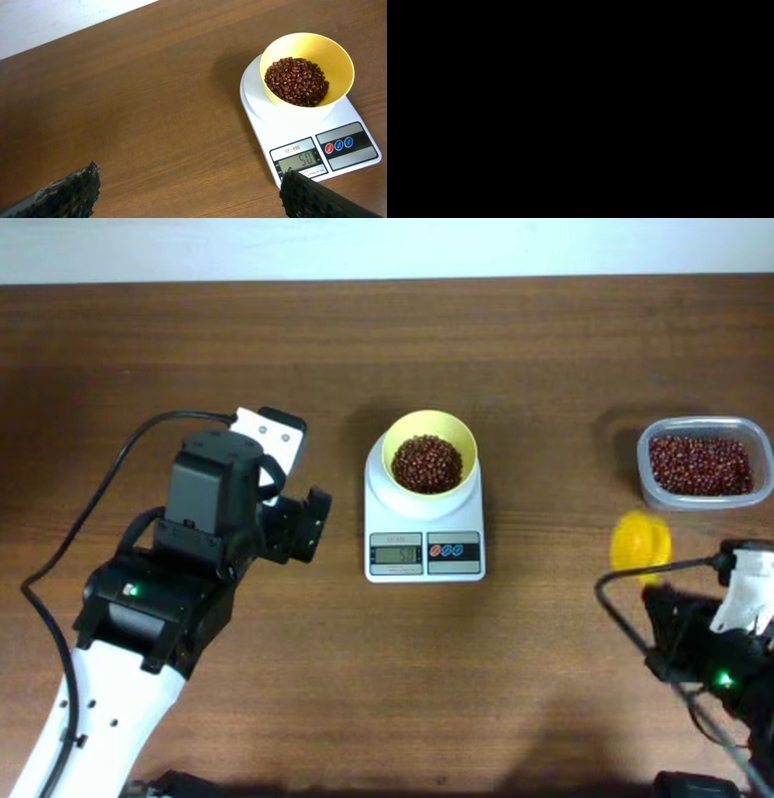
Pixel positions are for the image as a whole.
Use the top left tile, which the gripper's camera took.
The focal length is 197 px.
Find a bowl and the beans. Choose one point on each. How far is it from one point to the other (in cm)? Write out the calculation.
Bowl: pixel (339, 67), depth: about 27.8 cm
Beans: pixel (296, 82), depth: about 29.9 cm
Gap across the image: about 5.4 cm
Depth gap = 29.9 - 27.8 = 2.1 cm
Straight-line distance = sqrt(gap across the image^2 + depth gap^2) = sqrt(5.4^2 + 2.1^2) = 5.8 cm
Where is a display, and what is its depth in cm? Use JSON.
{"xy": [300, 159], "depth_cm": 29.1}
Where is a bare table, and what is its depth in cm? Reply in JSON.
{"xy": [151, 91], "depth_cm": 39.9}
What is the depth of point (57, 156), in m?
0.384
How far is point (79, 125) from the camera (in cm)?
40.1
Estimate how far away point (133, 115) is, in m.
0.387
